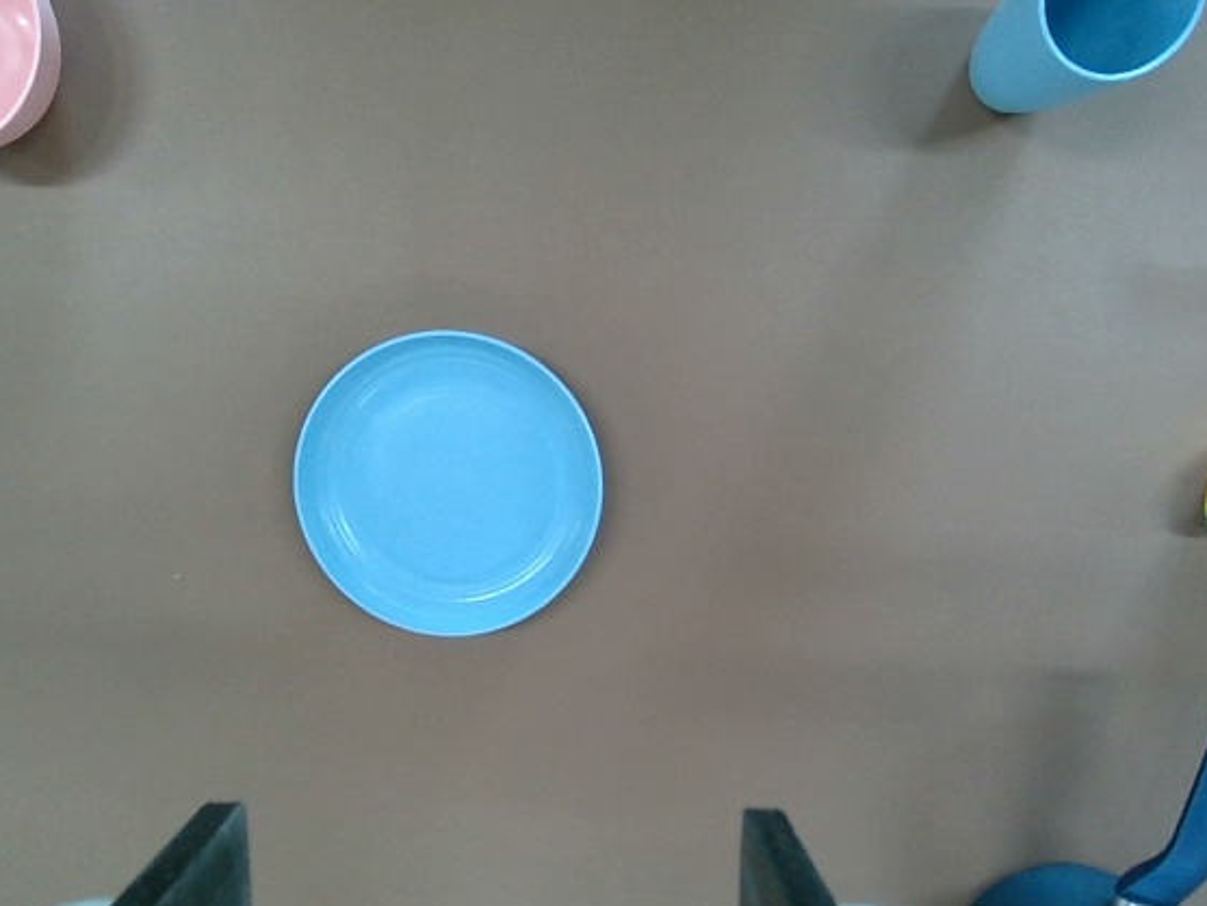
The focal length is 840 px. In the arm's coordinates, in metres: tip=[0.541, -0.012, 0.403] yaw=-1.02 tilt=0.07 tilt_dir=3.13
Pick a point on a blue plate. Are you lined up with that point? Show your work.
Blue plate: pixel (449, 482)
Spot straight below the gripper: (558, 508)
Offset right in the image: about -0.071 m
Offset up in the image: about 0.018 m
Image right, in the arm's axes = (cos(yaw), sin(yaw)) = (cos(-1.02), sin(-1.02)) = (0.523, -0.852)
Image up, in the arm's axes = (-sin(yaw), cos(yaw)) = (0.852, 0.523)
Move = offset right * image right + offset up * image up = -0.071 * (0.523, -0.852) + 0.018 * (0.852, 0.523) = (-0.022, 0.070) m
Goal = tip + move = (0.541, -0.012) + (-0.022, 0.070) = (0.519, 0.058) m
Length of the move = sqrt((-0.022)^2 + 0.070^2) = 0.073 m
Lined up (within 0.02 m)? 0.073 >= 0.02, so no
